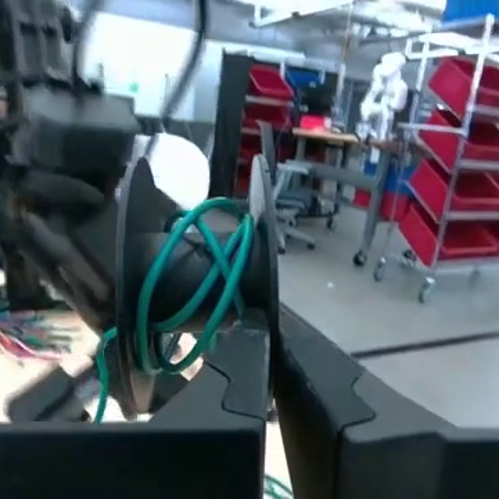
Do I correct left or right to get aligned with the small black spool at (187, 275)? Left, no doubt.
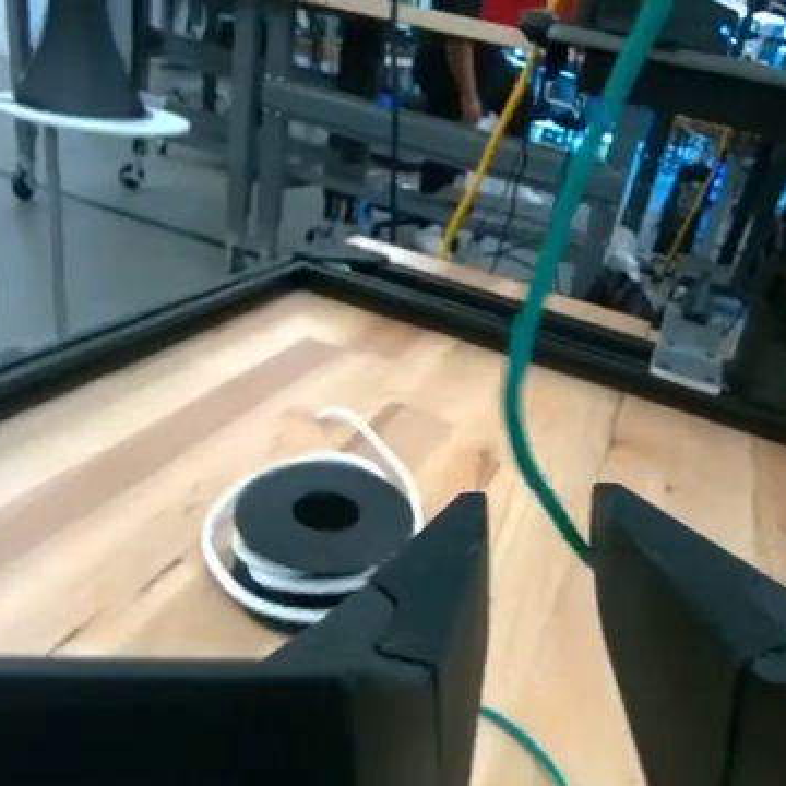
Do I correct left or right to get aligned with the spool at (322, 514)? Left, no doubt.
